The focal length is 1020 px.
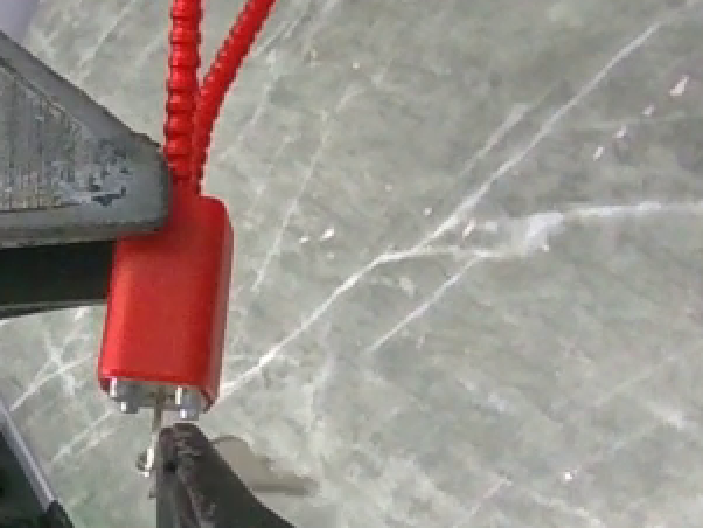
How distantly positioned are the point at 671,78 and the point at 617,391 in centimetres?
10.1

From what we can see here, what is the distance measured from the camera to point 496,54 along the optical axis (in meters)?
0.401

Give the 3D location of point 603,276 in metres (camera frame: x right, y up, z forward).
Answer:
(0.079, -0.005, 0.357)

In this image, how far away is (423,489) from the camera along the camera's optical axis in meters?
0.383

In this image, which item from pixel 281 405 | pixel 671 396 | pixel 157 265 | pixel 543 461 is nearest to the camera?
pixel 157 265

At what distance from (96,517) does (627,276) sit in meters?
0.291

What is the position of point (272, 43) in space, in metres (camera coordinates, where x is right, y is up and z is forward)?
(-0.039, 0.103, 0.481)

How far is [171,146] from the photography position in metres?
0.164

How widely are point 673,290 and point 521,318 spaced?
0.169 feet

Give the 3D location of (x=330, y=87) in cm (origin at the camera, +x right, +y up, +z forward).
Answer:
(-1.1, 7.6, 45.2)

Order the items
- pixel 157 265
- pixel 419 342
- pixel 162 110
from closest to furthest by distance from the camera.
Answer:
pixel 157 265 → pixel 419 342 → pixel 162 110

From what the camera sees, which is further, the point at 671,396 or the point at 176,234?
the point at 671,396

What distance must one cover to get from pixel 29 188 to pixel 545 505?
247 mm

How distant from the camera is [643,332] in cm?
34.5

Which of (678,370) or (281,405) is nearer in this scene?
(678,370)

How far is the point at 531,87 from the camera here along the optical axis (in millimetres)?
388

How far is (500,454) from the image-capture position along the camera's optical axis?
0.366 metres

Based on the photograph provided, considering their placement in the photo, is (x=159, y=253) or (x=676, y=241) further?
(x=676, y=241)

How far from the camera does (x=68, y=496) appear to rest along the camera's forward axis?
52.2 centimetres

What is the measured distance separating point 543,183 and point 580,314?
0.162 feet

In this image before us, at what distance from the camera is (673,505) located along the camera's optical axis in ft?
1.076

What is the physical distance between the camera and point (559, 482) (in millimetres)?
351
